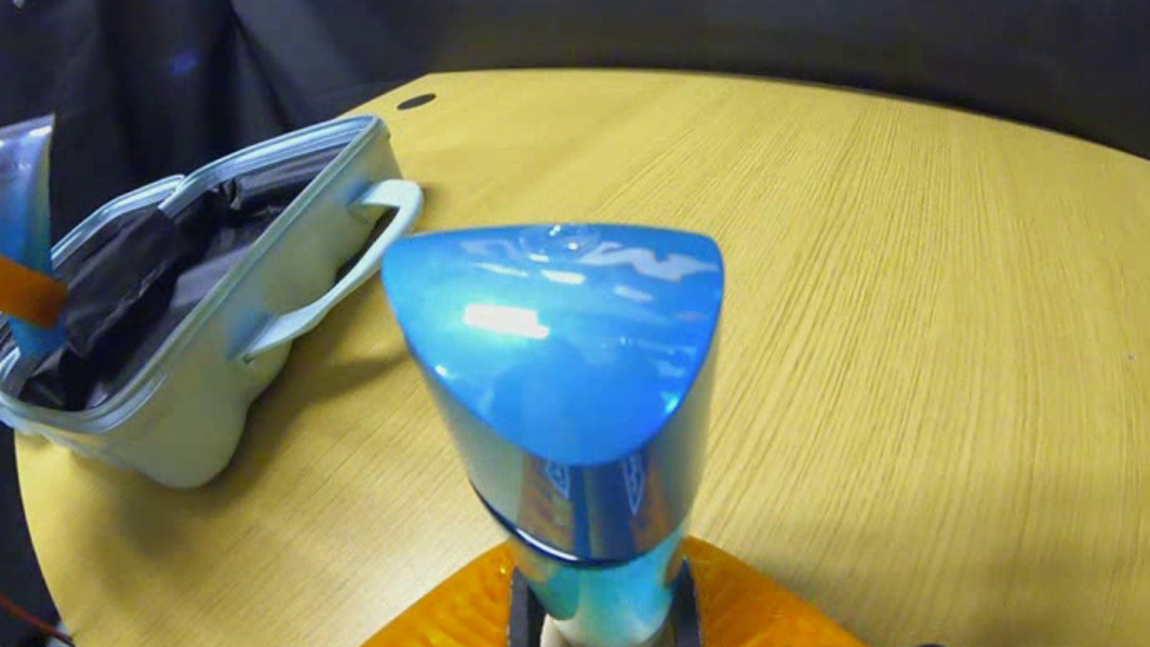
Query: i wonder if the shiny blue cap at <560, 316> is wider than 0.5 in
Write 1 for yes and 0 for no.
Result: 1
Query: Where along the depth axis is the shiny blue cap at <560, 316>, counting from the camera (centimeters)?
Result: About 6.2 cm from the camera.
